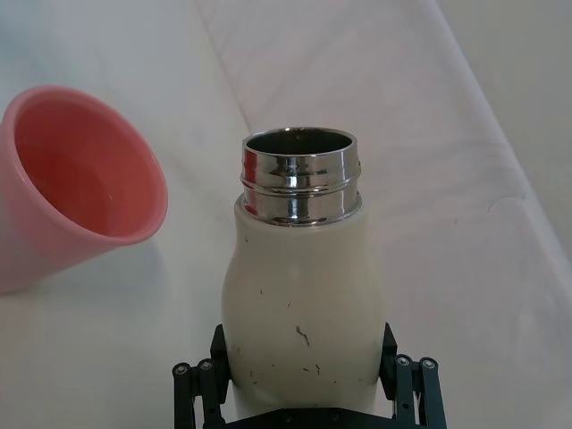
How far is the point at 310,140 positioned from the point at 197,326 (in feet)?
0.592

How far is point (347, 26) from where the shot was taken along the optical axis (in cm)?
45.5

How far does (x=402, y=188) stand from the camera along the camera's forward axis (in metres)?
0.445

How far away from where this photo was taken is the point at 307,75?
481 millimetres

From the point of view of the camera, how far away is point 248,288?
130mm

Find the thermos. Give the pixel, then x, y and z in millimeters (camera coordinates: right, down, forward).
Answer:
[301,289], at (4, 24, 122)

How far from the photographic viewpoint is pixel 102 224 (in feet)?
0.554

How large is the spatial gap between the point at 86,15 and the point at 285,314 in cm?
33.1

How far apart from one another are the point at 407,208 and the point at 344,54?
0.218 meters

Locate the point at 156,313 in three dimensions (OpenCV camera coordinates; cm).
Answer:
(-8.8, 6.2, 23.5)

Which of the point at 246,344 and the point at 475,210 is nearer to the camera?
the point at 246,344

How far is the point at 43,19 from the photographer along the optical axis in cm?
25.9

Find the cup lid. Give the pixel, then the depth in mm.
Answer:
(71, 178), 169 mm

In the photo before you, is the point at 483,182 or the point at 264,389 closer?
the point at 264,389

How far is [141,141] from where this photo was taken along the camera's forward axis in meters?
0.163

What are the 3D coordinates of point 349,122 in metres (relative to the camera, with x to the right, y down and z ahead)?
(0.079, -0.129, 0.465)

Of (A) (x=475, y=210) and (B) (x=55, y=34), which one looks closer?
(B) (x=55, y=34)

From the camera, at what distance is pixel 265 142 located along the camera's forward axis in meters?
0.138

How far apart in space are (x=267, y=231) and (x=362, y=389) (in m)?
0.078
